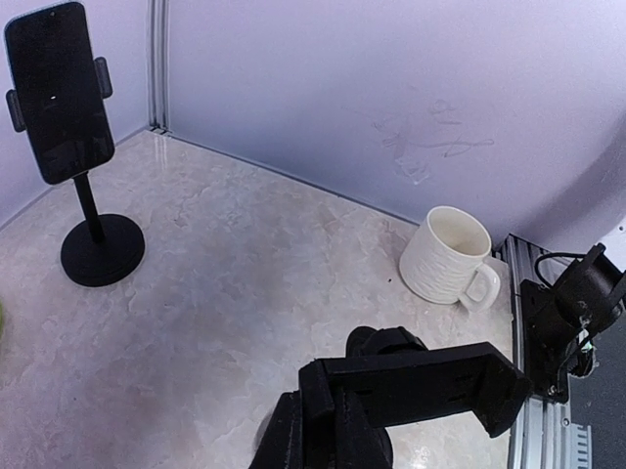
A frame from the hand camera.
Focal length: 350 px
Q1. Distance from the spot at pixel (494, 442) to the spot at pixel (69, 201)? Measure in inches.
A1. ~24.8 in

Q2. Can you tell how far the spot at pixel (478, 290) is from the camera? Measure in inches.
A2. ~15.0 in

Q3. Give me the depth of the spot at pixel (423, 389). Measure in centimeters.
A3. ~10.0 cm

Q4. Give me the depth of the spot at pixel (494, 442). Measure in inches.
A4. ~11.1 in

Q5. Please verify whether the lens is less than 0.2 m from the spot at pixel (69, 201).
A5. no

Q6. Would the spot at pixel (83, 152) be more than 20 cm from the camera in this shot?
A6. yes

